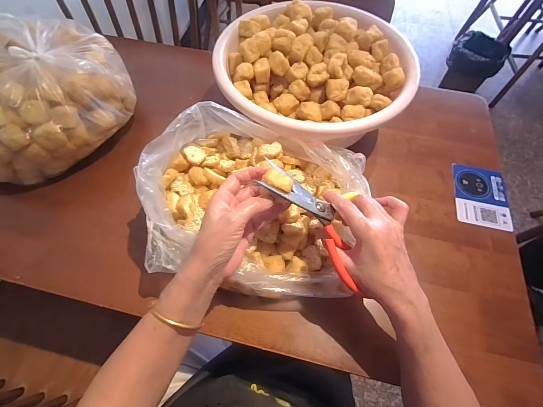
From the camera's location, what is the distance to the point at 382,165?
0.539m

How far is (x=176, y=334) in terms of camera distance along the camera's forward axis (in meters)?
0.293

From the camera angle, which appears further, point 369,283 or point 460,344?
point 460,344

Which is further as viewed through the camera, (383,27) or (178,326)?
(383,27)

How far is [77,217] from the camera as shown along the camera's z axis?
472mm

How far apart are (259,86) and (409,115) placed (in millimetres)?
337

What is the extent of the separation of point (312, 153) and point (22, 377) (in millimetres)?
820

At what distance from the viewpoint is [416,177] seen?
52.5 cm

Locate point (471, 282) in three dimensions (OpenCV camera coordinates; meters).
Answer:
(0.301, 0.120, 0.427)

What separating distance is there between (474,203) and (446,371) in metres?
0.319

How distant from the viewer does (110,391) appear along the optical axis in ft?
0.892

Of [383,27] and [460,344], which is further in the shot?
[383,27]

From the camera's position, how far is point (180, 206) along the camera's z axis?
370mm

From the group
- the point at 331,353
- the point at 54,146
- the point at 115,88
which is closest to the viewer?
the point at 331,353

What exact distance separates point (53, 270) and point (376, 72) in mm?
631

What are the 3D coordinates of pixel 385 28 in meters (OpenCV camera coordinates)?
(0.205, -0.315, 0.513)

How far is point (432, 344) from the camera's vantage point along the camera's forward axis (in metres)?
0.296

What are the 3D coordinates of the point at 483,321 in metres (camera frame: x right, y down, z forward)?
(0.299, 0.167, 0.399)

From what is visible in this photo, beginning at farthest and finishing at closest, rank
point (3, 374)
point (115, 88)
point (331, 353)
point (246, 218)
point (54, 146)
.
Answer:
point (3, 374) → point (115, 88) → point (54, 146) → point (331, 353) → point (246, 218)

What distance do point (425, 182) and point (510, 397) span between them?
1.078 ft

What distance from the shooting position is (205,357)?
542 millimetres

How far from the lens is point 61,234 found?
1.484 ft

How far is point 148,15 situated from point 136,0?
43 millimetres
